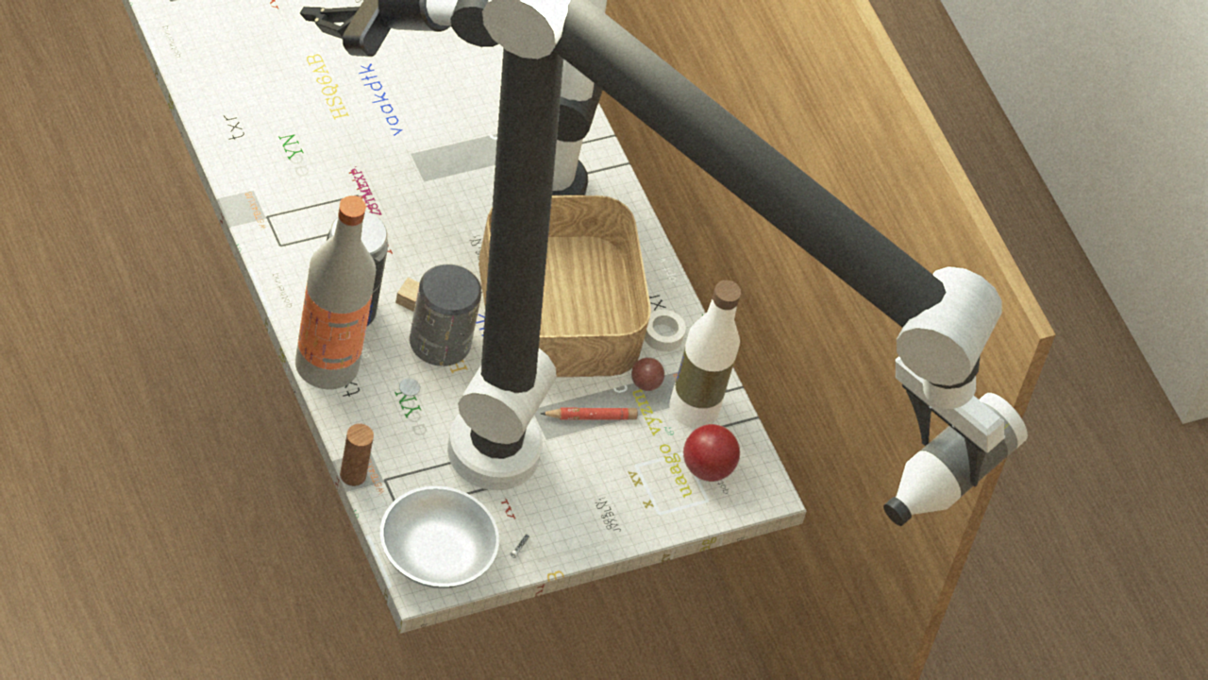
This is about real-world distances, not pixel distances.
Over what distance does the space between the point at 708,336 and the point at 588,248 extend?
0.309 meters

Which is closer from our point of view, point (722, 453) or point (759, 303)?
point (722, 453)

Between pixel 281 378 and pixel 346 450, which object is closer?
pixel 346 450

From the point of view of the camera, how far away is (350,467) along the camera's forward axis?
479.5 cm

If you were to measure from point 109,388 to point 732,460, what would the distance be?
4.436 feet

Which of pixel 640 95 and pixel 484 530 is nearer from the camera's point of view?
pixel 640 95

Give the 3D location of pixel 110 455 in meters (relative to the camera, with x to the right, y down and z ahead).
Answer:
(-0.687, 0.161, 5.851)

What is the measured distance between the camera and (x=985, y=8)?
253.55 inches

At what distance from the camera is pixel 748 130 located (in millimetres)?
4275

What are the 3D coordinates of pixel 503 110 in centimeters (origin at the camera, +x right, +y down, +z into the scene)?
(-10.5, -23.9, 438.1)

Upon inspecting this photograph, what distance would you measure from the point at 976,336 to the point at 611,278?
870 millimetres

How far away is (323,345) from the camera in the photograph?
483.1 centimetres

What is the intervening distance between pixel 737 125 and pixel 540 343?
0.699 meters

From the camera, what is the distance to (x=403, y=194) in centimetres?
508.7

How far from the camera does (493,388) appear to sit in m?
4.728

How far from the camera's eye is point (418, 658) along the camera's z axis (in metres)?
5.730

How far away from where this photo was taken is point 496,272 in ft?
15.026
